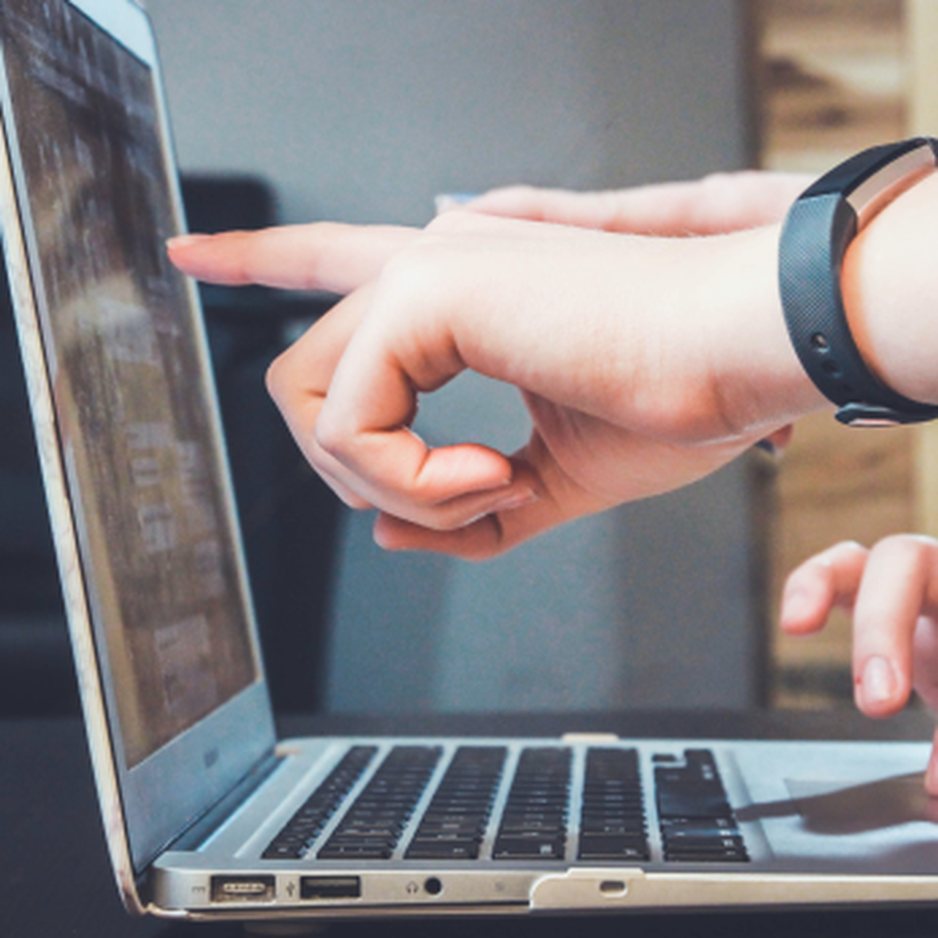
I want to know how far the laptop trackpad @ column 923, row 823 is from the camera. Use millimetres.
It's roughly 269 millimetres from the lens.
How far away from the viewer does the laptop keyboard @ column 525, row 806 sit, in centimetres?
Approximately 27.2 centimetres.
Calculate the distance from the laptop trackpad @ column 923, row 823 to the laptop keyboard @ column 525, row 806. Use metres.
~0.074 metres
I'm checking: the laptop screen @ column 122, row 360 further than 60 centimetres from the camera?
no
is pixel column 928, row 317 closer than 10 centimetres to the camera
no
